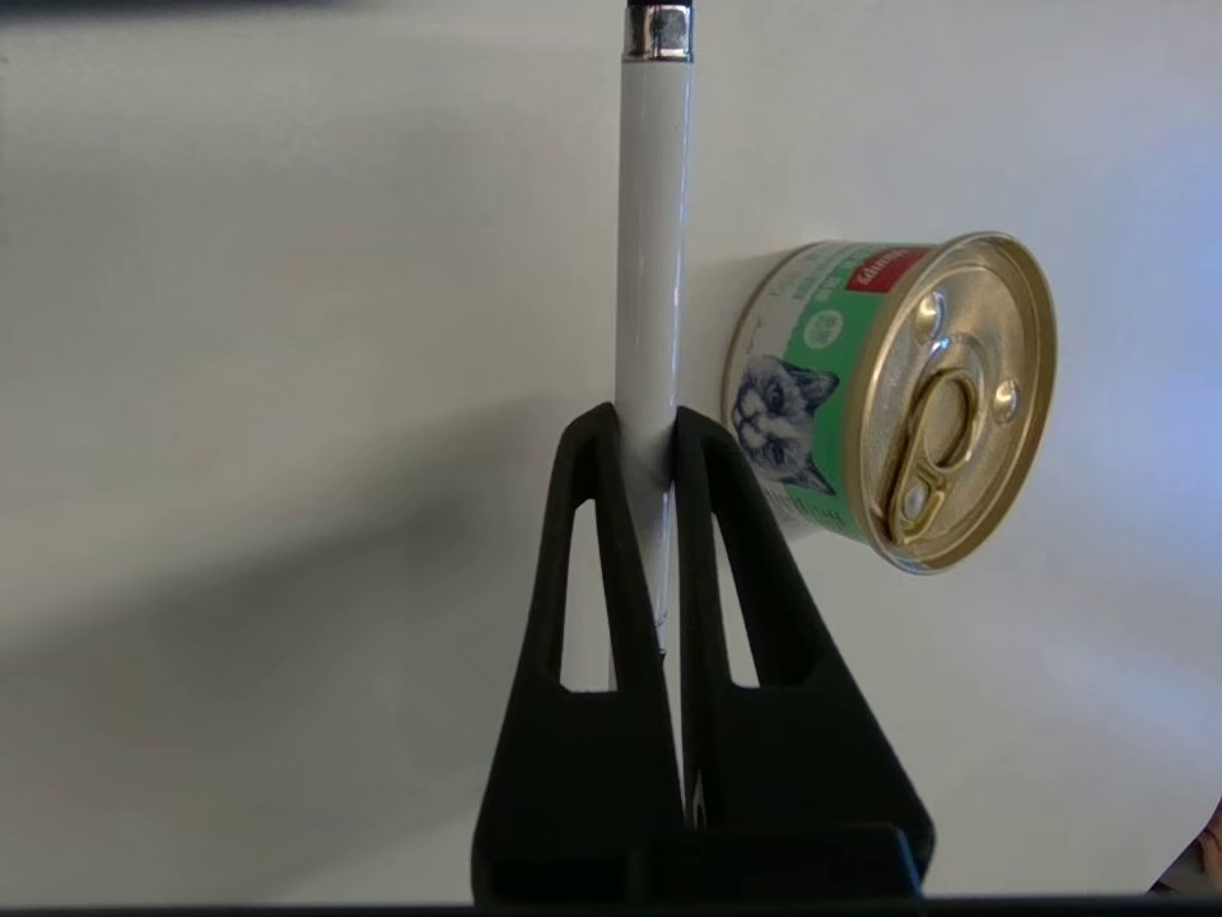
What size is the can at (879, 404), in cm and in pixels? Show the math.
Real size ~ 6.0 cm
Edge pixels: (822, 528), (958, 238)
Size in pixels = sqrt((958 - 822)**2 + (528 - 238)**2) = 320 px
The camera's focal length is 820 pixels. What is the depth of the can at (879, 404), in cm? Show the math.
Depth = focal length * real size / size in pixels = 820 * 6.0 / 320 = 15.4 cm
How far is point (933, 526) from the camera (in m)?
0.166
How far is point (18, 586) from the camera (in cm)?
10.7
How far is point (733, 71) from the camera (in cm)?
16.0
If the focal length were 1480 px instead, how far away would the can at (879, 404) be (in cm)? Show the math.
Depth = focal length * real size / size in pixels = 1480 * 6.0 / 320 = 27.8 cm
